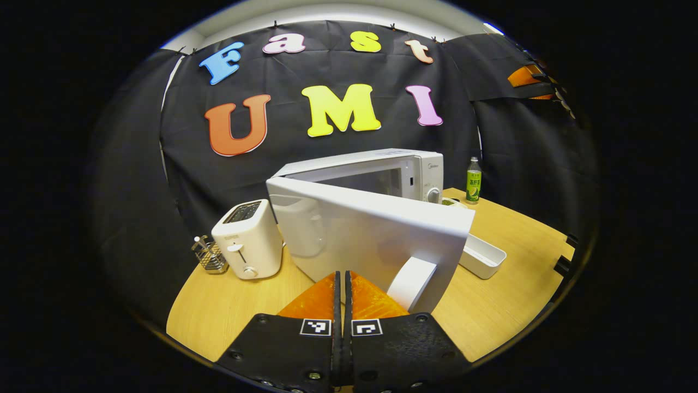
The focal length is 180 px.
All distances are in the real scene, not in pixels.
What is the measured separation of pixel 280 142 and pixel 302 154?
11.4 centimetres

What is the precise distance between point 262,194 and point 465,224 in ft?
2.341

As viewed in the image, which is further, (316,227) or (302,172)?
(302,172)

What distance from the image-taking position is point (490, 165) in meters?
0.784

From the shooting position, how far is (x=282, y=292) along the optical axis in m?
0.292

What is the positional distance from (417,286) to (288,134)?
0.727 m

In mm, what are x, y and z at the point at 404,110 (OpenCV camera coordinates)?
(285, -510, 747)

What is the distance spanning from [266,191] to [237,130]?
1.080ft

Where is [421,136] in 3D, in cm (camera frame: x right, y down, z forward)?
(37.7, -36.5, 78.9)

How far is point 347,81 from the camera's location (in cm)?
65.2

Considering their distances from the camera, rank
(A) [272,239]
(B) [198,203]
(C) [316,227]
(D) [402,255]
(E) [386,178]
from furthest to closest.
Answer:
(B) [198,203], (E) [386,178], (A) [272,239], (C) [316,227], (D) [402,255]

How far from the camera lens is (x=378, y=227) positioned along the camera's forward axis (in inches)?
5.25

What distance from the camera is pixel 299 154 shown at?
68.4 centimetres

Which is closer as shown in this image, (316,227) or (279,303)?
(316,227)

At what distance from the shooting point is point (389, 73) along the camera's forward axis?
0.683 meters

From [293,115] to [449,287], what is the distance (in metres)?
0.823

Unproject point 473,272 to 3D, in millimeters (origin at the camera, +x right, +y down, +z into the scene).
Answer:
(261, 174, 264)

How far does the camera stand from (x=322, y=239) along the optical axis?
0.208m

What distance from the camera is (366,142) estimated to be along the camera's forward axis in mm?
754

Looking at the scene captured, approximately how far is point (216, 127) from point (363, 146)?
2.209 ft

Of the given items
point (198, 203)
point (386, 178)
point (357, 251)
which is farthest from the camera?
point (198, 203)

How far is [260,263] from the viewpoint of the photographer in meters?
0.316

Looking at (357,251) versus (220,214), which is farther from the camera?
(220,214)
